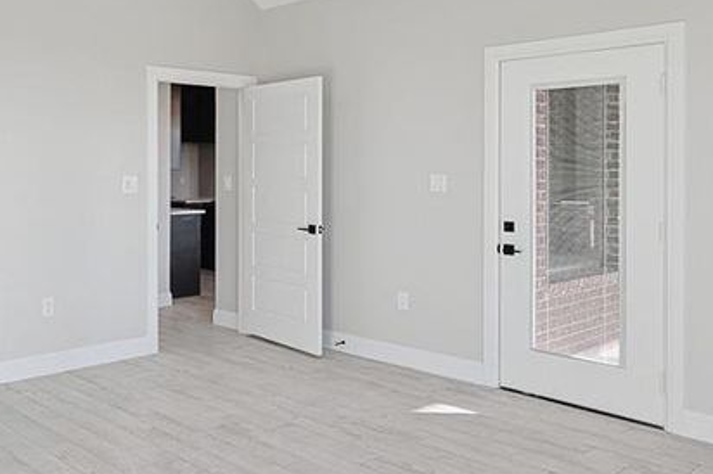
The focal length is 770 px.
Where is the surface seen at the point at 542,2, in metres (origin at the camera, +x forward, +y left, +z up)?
(4.84, -1.08, 1.42)

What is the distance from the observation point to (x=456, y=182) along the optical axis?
5288 mm

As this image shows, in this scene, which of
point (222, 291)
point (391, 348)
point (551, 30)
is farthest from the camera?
point (222, 291)

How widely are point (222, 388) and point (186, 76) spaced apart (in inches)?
93.8

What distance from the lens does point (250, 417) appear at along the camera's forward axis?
173 inches

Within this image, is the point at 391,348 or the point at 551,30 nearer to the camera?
the point at 551,30

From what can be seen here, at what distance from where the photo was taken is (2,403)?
4347 mm

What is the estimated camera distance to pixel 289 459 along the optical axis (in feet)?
12.6

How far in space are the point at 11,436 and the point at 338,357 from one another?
102 inches

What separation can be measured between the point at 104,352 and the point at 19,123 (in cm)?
172

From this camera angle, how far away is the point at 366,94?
568 centimetres

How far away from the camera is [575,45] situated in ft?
15.5

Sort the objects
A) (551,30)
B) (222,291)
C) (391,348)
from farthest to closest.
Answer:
(222,291)
(391,348)
(551,30)

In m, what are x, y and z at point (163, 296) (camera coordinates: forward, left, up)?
(7.59, 1.93, -0.60)

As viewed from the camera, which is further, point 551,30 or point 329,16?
point 329,16

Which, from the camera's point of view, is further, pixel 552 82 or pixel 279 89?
pixel 279 89

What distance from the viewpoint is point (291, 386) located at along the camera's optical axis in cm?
504

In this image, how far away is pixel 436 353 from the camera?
18.0 feet

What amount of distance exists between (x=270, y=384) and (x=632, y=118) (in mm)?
2634

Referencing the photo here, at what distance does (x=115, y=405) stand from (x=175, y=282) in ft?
11.4

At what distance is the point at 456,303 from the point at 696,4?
7.29 feet

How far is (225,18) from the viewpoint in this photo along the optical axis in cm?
605

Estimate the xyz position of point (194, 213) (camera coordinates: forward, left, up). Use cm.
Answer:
(796, 170, 24)
